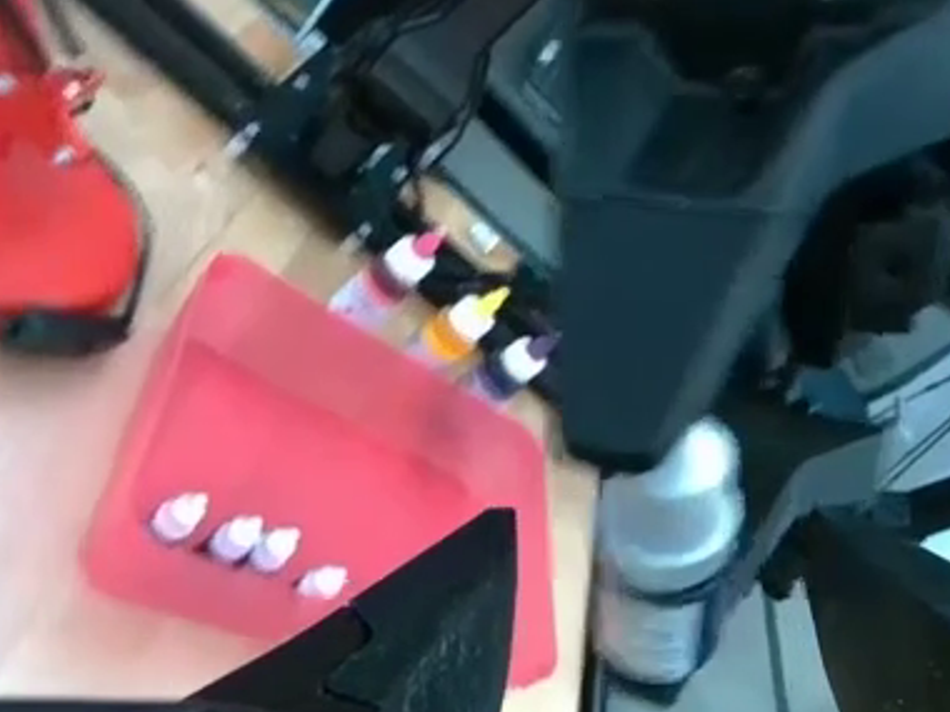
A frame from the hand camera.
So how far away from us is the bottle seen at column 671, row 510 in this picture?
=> about 9.7 centimetres
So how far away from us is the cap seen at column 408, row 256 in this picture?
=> about 52.2 centimetres
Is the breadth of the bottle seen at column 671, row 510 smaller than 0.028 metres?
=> yep
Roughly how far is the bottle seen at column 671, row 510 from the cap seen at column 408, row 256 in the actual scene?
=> about 45.2 centimetres
